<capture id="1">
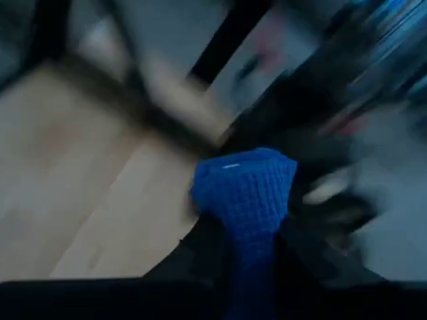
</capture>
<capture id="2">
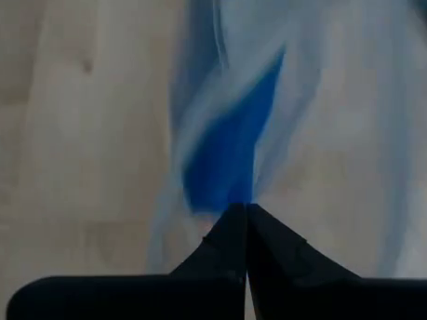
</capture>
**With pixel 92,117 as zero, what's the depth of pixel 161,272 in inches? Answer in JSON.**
{"result_in": -1.6}

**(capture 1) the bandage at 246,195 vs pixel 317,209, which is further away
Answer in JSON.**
{"result": "pixel 317,209"}

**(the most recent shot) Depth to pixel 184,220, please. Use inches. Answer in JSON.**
{"result_in": 8.2}

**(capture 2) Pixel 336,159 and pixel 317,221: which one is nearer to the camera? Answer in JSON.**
{"result": "pixel 317,221"}

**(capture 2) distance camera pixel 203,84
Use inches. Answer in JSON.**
{"result_in": 10.8}

